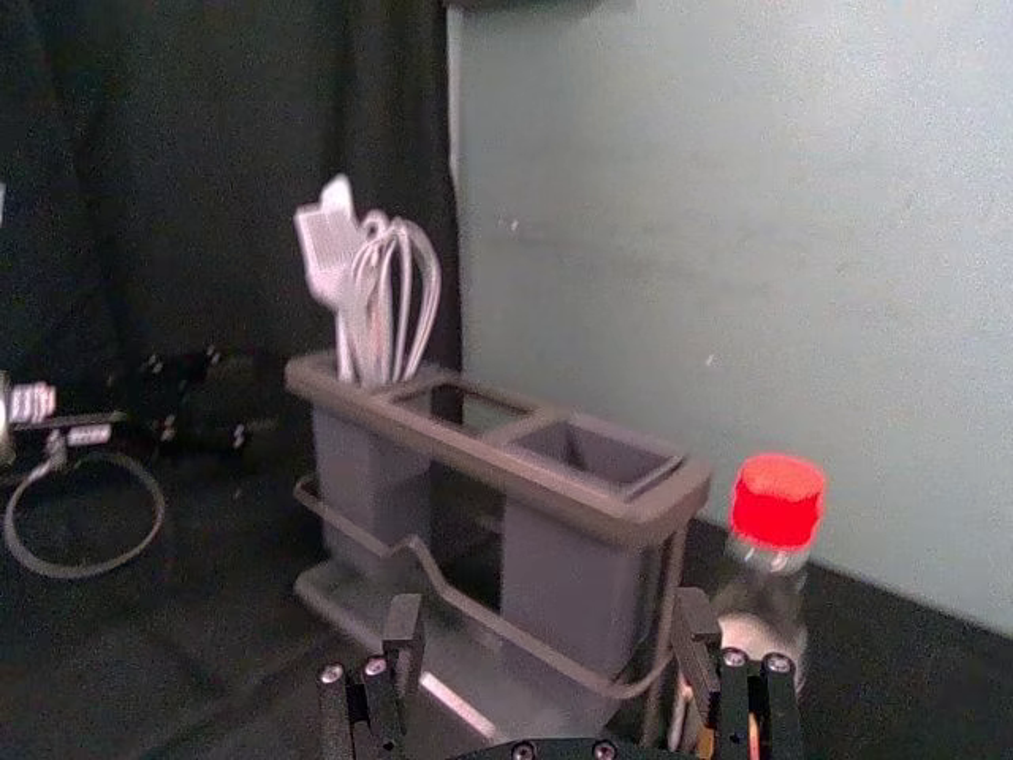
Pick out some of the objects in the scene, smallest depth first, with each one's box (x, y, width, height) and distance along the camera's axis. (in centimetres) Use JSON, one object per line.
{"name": "clear bottle", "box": [670, 454, 156, 296], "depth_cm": 21.8}
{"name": "gray utensil holder", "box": [286, 353, 425, 372], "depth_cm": 22.3}

